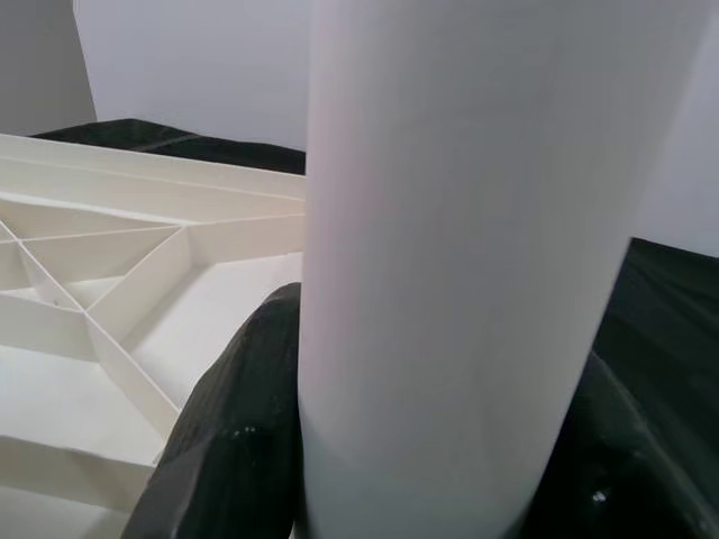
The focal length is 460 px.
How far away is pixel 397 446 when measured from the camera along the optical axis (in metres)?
0.053

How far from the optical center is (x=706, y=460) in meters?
0.271

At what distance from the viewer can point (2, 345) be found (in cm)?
26.1

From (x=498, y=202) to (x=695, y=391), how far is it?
0.370 meters

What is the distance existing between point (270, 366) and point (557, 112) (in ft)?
0.152

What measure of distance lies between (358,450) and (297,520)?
0.019 meters

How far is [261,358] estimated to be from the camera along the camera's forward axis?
6.3 centimetres

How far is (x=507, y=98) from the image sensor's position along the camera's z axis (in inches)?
1.76

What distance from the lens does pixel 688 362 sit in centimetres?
35.3

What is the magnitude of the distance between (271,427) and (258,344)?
1.3 centimetres

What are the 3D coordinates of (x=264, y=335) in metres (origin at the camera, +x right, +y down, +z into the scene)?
(-0.014, 0.010, 0.067)

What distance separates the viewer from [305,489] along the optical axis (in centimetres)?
6.2

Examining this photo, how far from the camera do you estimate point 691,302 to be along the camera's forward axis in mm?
417

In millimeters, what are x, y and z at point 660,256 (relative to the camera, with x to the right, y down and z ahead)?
(284, -10, 426)

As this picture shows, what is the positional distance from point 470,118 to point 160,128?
67.0 cm

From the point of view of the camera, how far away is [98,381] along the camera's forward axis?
0.249 m

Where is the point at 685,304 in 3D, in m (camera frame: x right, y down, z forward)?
(0.303, 0.035, 0.418)

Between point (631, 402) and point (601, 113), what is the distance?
1.52 inches
